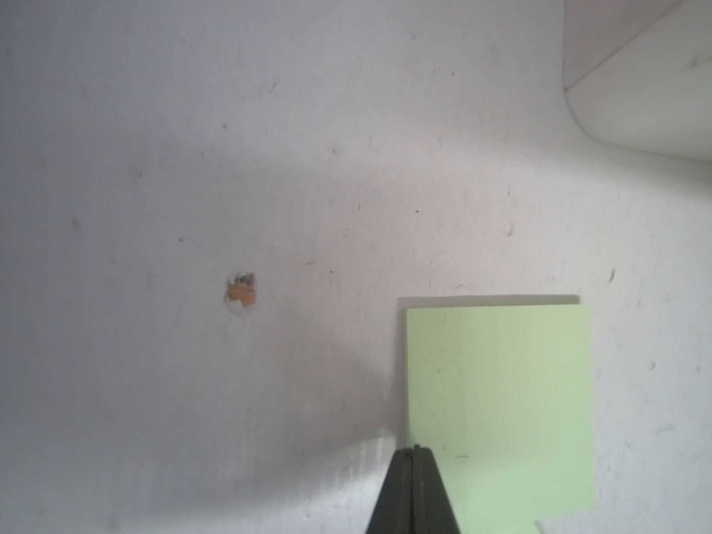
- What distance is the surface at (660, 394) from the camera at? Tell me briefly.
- Roughly 11.4 cm from the viewpoint.
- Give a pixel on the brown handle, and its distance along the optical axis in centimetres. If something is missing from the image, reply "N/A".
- N/A
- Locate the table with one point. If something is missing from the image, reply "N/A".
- (179, 139)
